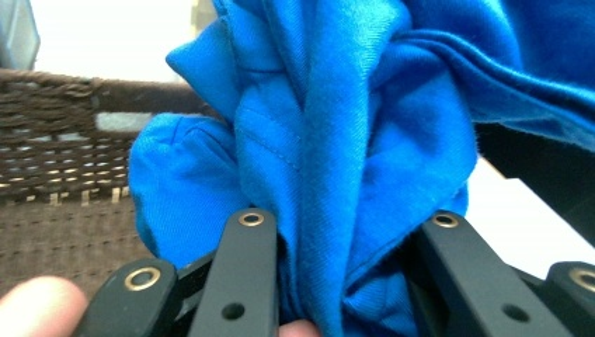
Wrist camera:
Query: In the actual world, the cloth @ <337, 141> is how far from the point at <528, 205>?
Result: 57.8 centimeters
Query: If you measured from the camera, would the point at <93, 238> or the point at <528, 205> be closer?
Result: the point at <93, 238>
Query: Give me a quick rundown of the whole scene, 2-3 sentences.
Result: A bright blue piece of fabric is bunched up between the dark gripper fingers in the middle of the view. Behind it on the left is a brown woven surface that looks like wicker, and on the right there is a white surface next to a dark area. Parts of a person's fingers show at the bottom edge.
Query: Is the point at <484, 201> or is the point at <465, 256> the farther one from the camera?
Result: the point at <484, 201>
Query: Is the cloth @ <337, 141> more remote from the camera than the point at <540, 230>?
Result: no
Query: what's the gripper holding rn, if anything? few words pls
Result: A bunched-up blue cloth
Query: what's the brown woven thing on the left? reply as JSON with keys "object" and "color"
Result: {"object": "wicker-style woven item, possibly a basket", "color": "brown"}
